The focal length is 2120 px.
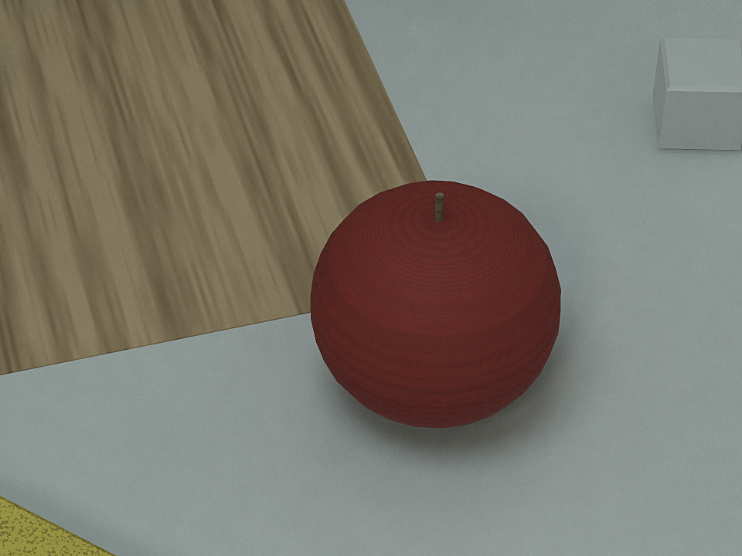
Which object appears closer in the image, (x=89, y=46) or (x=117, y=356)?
(x=117, y=356)

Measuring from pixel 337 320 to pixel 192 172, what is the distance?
0.14 meters

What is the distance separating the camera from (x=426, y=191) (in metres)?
0.66

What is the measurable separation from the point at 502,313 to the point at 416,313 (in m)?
0.03

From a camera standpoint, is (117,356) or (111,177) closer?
(117,356)

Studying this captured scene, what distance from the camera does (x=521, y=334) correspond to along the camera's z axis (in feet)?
2.13

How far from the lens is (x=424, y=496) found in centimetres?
66.9

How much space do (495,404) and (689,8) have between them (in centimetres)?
25.5

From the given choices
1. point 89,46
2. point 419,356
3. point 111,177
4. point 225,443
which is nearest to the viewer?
point 419,356

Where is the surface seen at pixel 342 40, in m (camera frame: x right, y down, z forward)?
(-0.011, -0.093, 0.831)

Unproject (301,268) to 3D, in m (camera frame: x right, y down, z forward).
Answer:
(-0.024, -0.003, 0.741)

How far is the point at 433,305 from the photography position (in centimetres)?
63.8

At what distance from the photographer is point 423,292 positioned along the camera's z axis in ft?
2.10

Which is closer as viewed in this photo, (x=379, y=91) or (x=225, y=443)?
(x=225, y=443)

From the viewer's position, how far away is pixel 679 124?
2.550 feet

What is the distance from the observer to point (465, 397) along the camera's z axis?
651 millimetres

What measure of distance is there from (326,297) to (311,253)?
0.09 meters

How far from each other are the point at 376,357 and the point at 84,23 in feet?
0.84

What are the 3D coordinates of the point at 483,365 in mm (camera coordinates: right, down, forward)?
(34, 27, 645)

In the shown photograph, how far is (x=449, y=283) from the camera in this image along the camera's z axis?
0.64m

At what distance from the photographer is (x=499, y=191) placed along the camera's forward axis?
77.0 cm

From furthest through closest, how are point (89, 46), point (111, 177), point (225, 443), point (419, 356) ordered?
point (89, 46)
point (111, 177)
point (225, 443)
point (419, 356)

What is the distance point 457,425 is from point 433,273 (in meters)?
0.06
